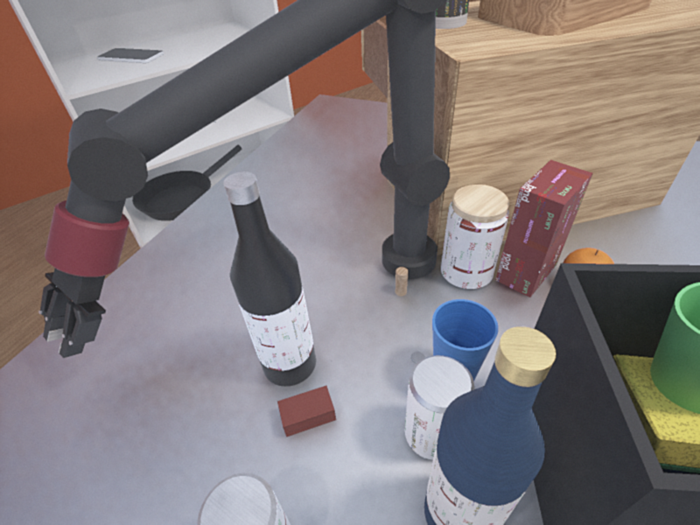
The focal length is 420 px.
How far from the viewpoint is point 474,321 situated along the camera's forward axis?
52.0 centimetres

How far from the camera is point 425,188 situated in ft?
1.91

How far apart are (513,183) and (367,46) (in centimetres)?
45.4

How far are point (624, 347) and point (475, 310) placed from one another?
16.3 cm

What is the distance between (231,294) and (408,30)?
469 mm

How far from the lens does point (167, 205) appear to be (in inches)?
52.20

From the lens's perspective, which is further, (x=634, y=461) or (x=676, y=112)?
(x=676, y=112)

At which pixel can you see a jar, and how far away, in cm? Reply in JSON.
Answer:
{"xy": [473, 235], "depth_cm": 59.5}

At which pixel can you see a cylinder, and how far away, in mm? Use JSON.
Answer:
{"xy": [401, 281], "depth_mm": 647}

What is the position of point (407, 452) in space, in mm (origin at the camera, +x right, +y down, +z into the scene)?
(68, 225, 494)

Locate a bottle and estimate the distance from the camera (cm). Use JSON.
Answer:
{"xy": [269, 289], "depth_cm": 43.7}

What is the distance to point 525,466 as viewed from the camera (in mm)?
287

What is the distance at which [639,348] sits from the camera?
46.5 cm

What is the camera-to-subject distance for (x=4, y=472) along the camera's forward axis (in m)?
0.50

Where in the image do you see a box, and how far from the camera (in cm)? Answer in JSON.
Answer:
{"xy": [541, 225], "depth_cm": 57.2}

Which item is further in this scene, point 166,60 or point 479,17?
point 166,60

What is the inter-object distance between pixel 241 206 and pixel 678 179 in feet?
3.02

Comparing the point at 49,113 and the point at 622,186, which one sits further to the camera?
the point at 49,113

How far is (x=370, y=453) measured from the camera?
49.5 centimetres

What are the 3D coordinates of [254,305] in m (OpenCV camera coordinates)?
(-0.104, 0.047, 0.452)

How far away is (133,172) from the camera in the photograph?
1.435ft
